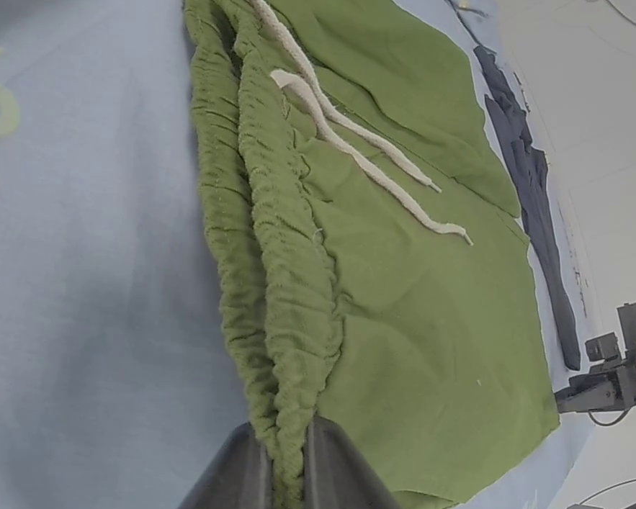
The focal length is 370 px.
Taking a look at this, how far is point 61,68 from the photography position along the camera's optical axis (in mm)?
107

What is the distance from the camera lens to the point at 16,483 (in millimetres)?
72

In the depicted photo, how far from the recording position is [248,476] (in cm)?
7.1

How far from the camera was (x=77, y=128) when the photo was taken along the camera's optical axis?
0.109 metres

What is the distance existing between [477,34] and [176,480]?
3.376 feet

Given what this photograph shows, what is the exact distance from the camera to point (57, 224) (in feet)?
0.323

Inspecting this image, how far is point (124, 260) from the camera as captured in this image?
0.371 feet

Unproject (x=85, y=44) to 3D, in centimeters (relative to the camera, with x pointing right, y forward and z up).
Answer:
(-9.0, 11.6, 8.2)

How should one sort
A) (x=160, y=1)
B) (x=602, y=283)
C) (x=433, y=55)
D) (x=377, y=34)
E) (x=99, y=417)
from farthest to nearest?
(x=602, y=283), (x=433, y=55), (x=377, y=34), (x=160, y=1), (x=99, y=417)

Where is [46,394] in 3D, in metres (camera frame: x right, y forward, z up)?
(-0.075, 0.085, -0.041)

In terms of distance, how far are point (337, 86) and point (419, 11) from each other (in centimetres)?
43.6

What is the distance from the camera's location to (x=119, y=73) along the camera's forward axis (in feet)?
0.411

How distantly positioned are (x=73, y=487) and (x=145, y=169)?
0.108 metres

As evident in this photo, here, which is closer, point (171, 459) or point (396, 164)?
point (171, 459)

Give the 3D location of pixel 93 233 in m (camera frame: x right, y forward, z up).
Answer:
(-0.072, 0.107, 0.006)

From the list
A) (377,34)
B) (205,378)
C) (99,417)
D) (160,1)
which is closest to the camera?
(99,417)

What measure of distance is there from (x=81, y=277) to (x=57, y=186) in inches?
1.21

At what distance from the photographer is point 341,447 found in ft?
0.260

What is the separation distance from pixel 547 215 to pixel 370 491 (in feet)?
2.687

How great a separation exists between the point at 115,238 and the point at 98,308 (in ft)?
0.079

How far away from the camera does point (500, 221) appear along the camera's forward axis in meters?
0.401

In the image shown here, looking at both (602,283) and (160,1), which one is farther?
(602,283)
